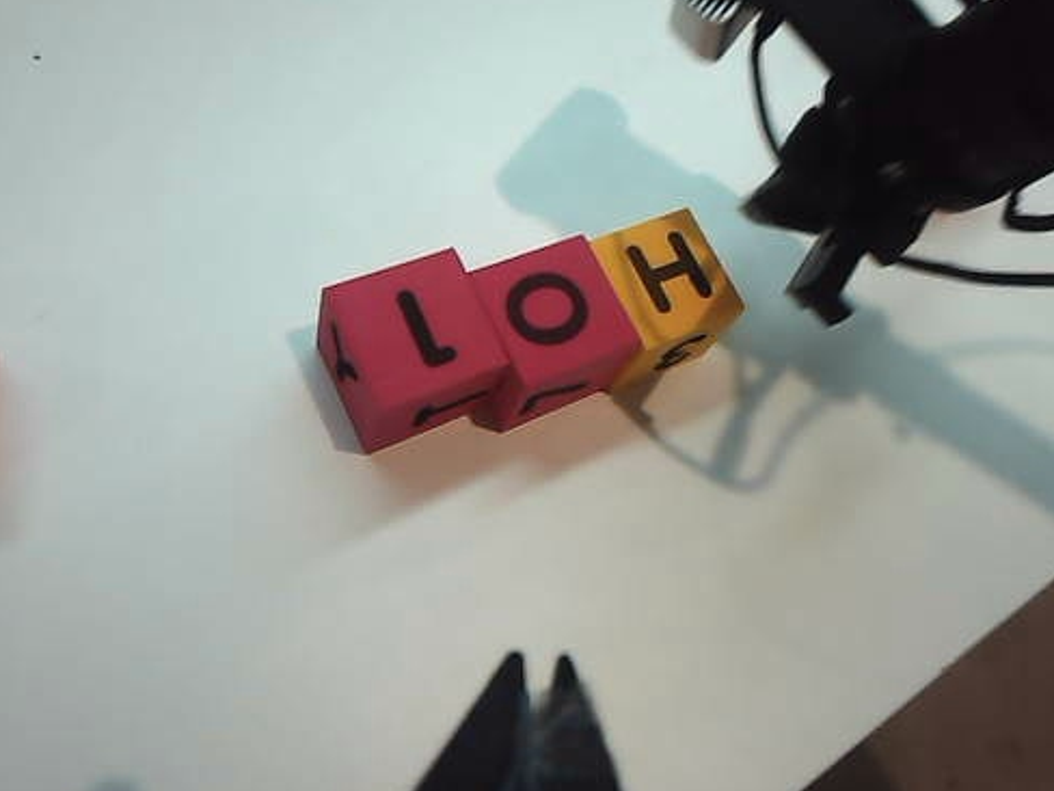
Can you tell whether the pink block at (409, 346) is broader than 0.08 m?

no

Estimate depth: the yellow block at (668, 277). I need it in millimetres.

Estimated at 369 mm.

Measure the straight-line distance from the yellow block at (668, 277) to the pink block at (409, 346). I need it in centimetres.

Around 10 cm, point to point.

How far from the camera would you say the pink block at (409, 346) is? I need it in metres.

About 0.32 m.

